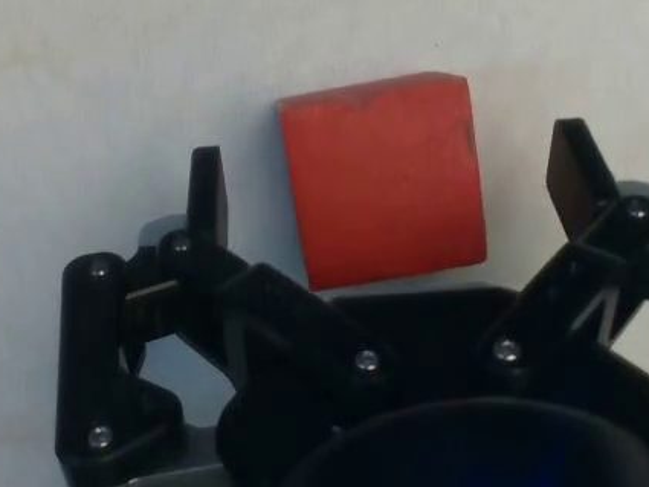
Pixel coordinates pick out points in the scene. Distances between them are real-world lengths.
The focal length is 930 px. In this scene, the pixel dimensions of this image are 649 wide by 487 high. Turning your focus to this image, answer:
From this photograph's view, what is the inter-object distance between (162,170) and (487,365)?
176 millimetres

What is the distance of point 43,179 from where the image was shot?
0.938 feet

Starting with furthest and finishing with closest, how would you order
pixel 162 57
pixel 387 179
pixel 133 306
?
1. pixel 162 57
2. pixel 387 179
3. pixel 133 306

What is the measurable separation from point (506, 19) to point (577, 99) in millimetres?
34

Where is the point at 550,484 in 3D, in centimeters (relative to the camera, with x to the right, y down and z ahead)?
(2.7, 2.9, 11.2)

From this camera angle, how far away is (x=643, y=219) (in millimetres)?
174

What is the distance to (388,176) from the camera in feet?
0.781

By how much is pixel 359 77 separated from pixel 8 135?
109 mm

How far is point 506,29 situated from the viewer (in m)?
0.288

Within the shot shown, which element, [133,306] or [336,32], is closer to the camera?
[133,306]

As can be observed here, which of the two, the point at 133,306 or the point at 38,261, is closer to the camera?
the point at 133,306

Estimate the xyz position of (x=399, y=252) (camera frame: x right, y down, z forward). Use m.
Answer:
(0.020, 0.002, 0.244)

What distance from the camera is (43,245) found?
29.0cm

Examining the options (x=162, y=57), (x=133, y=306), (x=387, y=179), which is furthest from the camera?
(x=162, y=57)

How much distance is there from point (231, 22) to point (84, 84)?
4.8 centimetres

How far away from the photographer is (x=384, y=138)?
236 mm

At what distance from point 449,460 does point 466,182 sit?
132 millimetres

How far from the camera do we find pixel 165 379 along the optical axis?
0.304 meters

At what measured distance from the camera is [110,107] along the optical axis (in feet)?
0.928

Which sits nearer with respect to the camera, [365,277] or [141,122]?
[365,277]

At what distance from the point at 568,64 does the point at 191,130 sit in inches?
4.60

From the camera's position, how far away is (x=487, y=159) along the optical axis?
29.6 centimetres

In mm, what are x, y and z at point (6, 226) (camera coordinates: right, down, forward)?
(-100, -5, 288)
